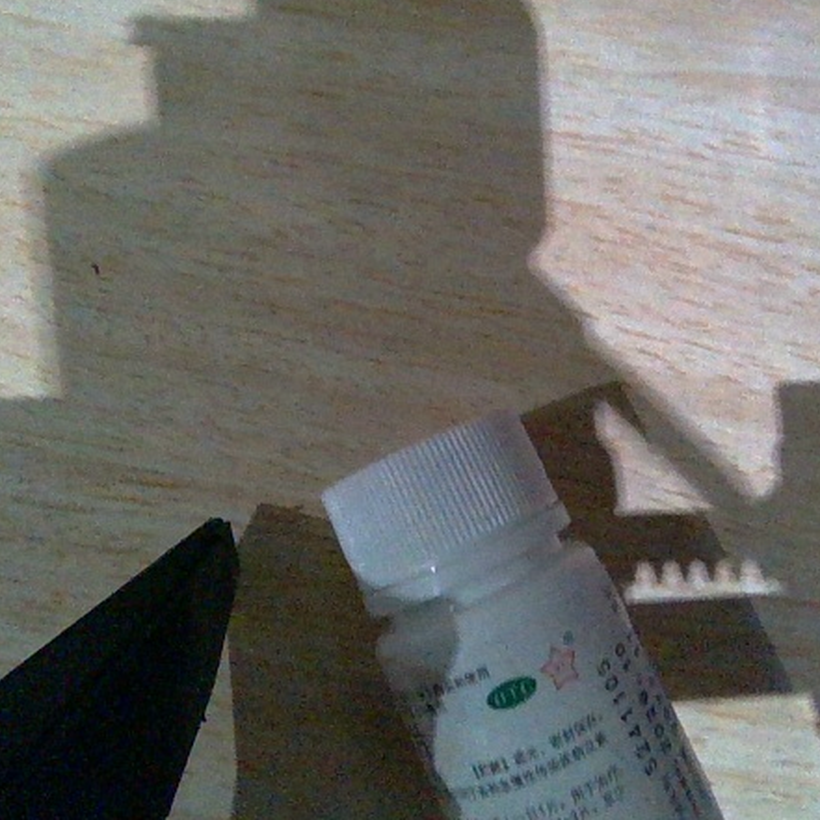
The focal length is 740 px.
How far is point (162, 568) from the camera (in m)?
0.09
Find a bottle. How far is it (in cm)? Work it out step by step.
Position in the image: (521, 675)
Opposite edges: (401, 707), (622, 604)
Size in pixels = √((622 - 401)² + (707 - 604)²) = 244 px
True size ≈ 2.6 cm
Depth = focal length · true size / size in pixels = 740 · 2.6 / 244 = 7.9 cm
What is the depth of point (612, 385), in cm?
10.8
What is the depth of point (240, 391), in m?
0.11
